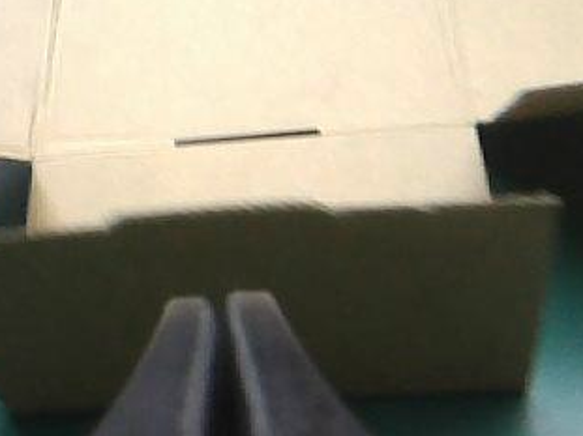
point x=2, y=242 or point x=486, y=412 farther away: point x=486, y=412
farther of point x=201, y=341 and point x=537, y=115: point x=537, y=115
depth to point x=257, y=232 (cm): 25
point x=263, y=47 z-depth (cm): 35
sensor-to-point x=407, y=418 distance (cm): 32
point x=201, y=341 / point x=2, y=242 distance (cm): 17
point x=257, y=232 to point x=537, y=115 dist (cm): 15
